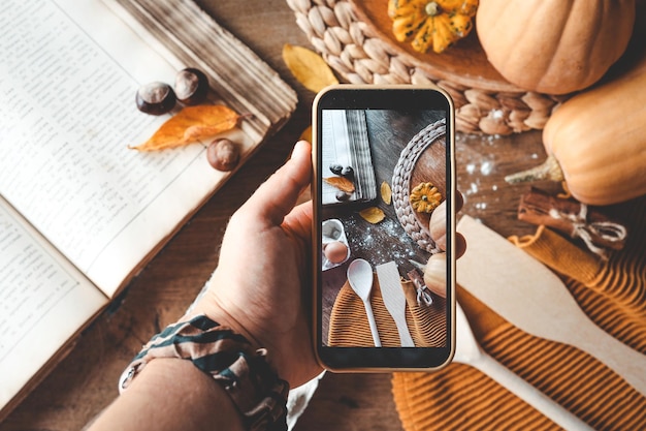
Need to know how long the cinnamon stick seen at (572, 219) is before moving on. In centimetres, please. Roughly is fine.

Around 7 cm.

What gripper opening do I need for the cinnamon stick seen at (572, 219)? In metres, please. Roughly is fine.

Around 0.02 m.

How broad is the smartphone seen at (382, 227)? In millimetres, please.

Around 79 mm.

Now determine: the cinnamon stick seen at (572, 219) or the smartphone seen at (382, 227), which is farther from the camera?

The cinnamon stick.

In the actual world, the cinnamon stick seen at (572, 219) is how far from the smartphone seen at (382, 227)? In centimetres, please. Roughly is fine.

Around 16 cm.

